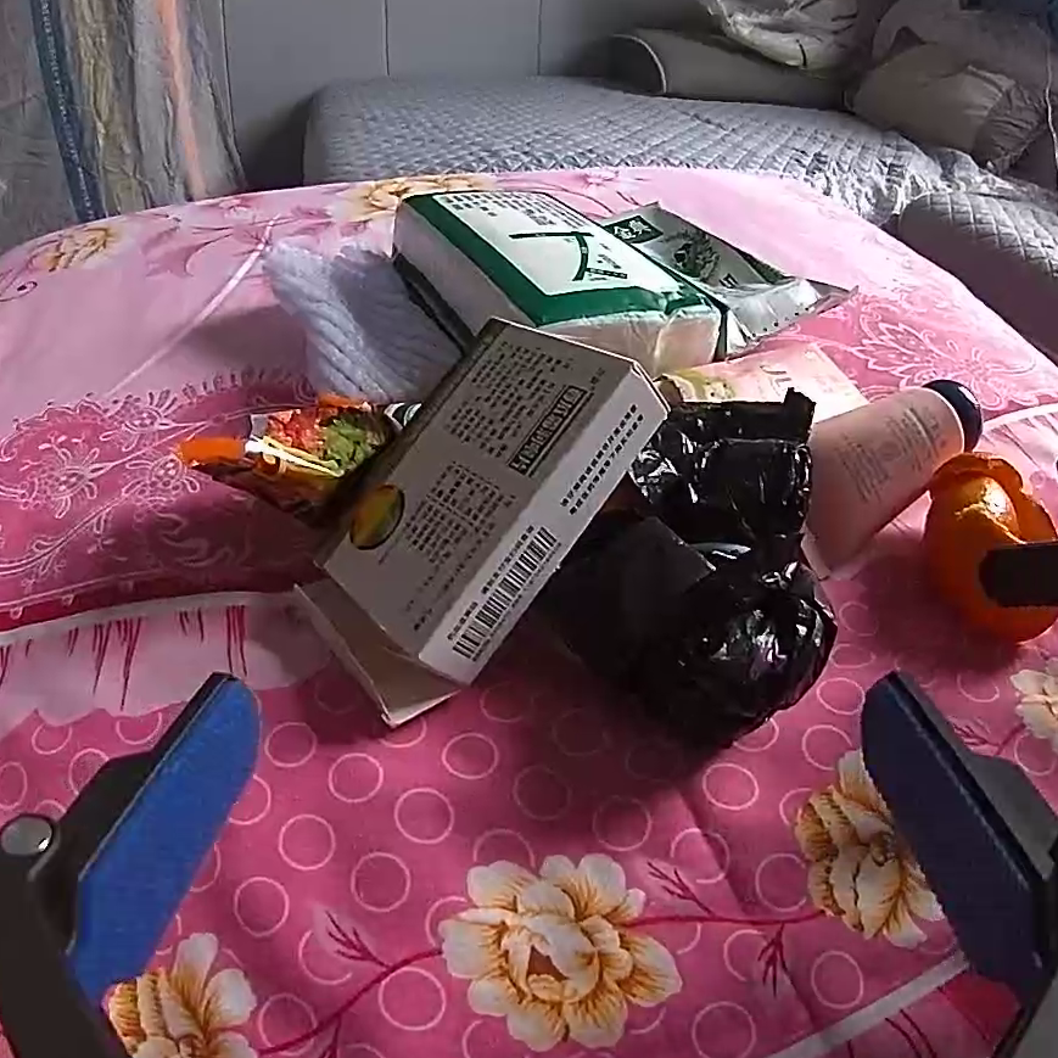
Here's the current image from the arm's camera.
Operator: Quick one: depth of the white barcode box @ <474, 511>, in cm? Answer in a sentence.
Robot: From the lens, the white barcode box @ <474, 511> is about 19.5 cm away.
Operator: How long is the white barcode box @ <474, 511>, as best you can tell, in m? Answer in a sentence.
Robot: Measured along its longest side, the white barcode box @ <474, 511> is about 0.095 m.
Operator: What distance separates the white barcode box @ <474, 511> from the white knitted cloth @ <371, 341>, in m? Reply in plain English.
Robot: Straight-line distance, the white barcode box @ <474, 511> to the white knitted cloth @ <371, 341>: 0.138 m.
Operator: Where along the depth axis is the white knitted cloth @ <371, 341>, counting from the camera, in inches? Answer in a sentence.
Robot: The white knitted cloth @ <371, 341> sits 11.9 in from the camera.
